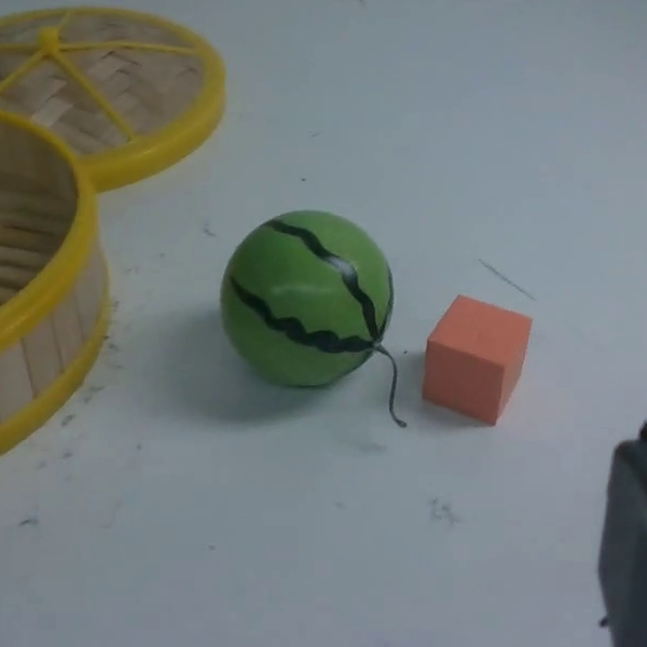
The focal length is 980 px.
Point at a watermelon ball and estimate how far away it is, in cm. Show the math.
Location: (308, 276)
Edges: (306, 210), (306, 387)
Apparent span = 387 − 210 = 177 px
True span ≈ 7.6 cm
Depth = focal length × true span / apparent span = 980 × 7.6 / 177 = 42.1 cm
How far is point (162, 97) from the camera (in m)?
0.62
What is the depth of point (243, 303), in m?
0.41
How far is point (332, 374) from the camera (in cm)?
41.9
